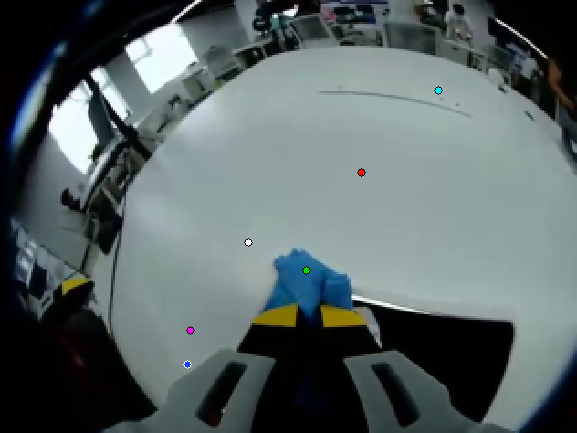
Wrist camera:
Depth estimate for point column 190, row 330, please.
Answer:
About 14.4 centimetres from the camera.
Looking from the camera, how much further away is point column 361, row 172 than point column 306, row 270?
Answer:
It's 6.0 centimetres deeper.
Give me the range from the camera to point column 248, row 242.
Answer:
Close to 17.7 centimetres.
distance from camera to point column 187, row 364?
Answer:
About 12.5 centimetres from the camera.
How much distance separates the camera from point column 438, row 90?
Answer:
24.9 centimetres from the camera.
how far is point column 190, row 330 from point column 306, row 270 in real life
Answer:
Just about 13.8 centimetres.
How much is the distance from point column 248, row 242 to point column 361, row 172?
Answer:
Roughly 13.2 centimetres.
